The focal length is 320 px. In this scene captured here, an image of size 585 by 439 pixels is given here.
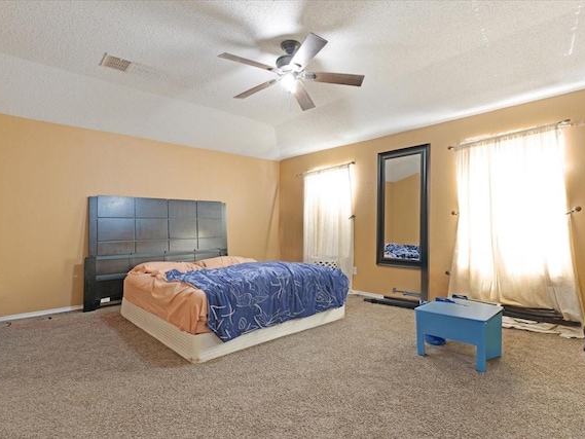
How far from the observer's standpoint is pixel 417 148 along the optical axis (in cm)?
463

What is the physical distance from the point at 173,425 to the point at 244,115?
4331 millimetres

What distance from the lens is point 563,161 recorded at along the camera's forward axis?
3363mm

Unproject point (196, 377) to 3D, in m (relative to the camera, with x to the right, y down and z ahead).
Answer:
(-0.71, 1.19, 2.41)

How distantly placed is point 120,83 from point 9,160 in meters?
1.67

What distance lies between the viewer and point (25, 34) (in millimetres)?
2961

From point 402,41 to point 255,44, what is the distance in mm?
1402

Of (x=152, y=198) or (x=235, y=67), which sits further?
(x=152, y=198)

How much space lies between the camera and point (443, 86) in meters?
3.73

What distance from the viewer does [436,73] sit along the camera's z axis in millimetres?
3565

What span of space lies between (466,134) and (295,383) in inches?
146

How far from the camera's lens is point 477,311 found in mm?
2693

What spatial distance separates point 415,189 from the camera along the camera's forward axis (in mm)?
4672

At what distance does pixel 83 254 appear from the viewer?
4.51m

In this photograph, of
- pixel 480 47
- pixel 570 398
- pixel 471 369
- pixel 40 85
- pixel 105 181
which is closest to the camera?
pixel 570 398

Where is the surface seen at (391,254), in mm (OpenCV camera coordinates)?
(1537, 542, 4937)

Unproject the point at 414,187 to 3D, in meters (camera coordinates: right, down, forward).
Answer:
(1.81, -0.47, 4.69)

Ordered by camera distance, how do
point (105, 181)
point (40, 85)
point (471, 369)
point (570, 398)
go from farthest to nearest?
point (105, 181)
point (40, 85)
point (471, 369)
point (570, 398)

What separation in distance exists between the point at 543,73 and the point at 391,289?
3237mm

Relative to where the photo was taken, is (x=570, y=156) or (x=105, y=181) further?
(x=105, y=181)

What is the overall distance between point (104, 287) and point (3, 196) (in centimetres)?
160

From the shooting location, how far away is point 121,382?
232cm
